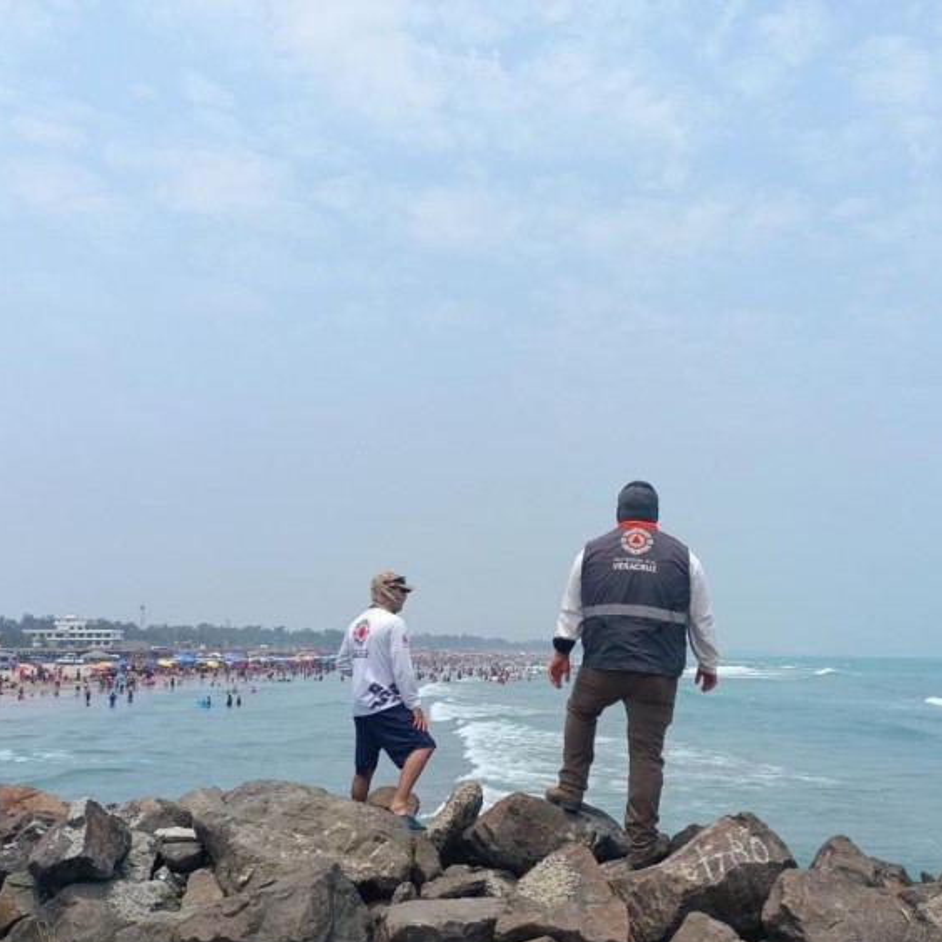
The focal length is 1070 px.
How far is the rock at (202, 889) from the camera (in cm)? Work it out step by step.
Opposite edges: (182, 895), (224, 895)
True span: about 22.7 cm
Span in pixels = 224 - 182 = 42 px
Depth = focal length * true span / span in pixels = 1070 * 22.7 / 42 = 578.3 cm
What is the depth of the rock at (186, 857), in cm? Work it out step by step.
Opposite edges: (159, 857), (207, 857)
True span: about 27.6 cm
Span in pixels = 207 - 159 = 48 px
Depth = focal length * true span / span in pixels = 1070 * 27.6 / 48 = 615.2 cm
